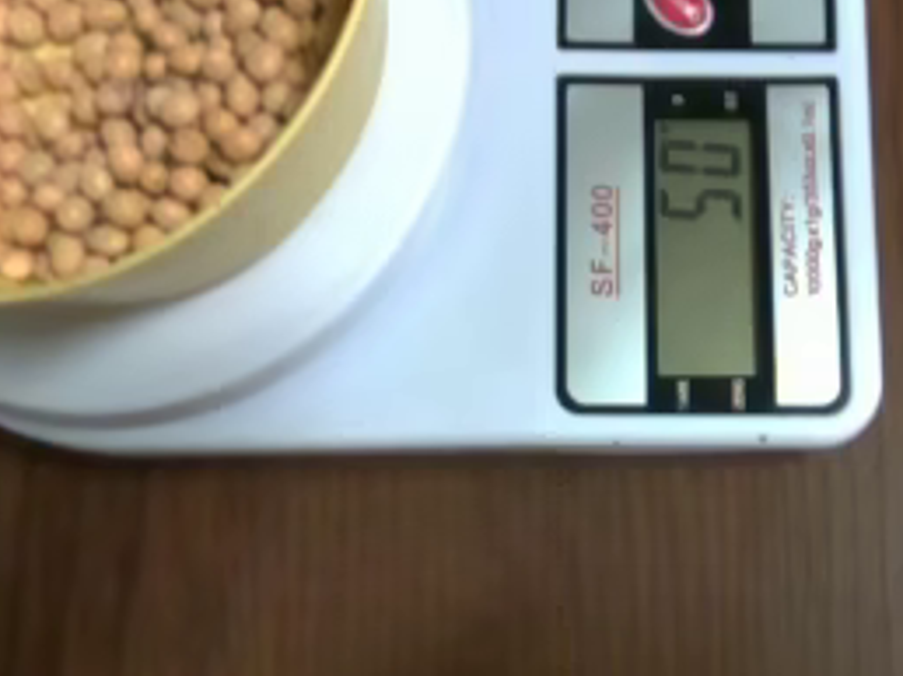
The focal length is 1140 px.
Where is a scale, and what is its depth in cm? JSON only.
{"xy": [568, 274], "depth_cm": 21.6}
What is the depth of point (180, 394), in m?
0.211
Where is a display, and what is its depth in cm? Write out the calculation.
Position in the image: (701, 176)
Edges: (702, 120), (707, 375)
Size in pixels = sqrt((707 - 702)^2 + (375 - 120)^2) = 255 px
Physical size: about 5.1 cm
Distance from the camera = focal length * physical size / size in pixels = 1140 * 5.1 / 255 = 22.8 cm
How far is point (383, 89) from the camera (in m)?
0.204
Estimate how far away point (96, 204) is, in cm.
19.6
